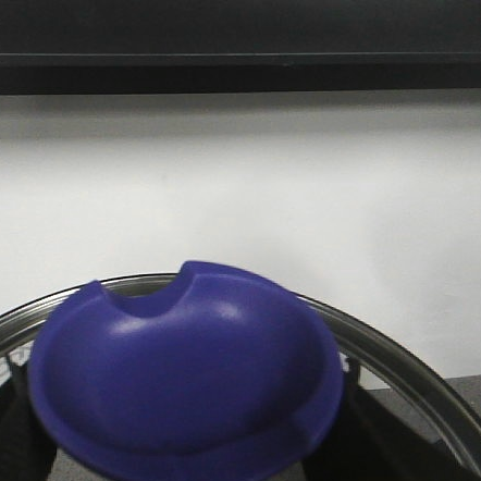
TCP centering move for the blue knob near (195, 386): 0.1 in right; 0.3 in up
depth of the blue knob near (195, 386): 4.2 in
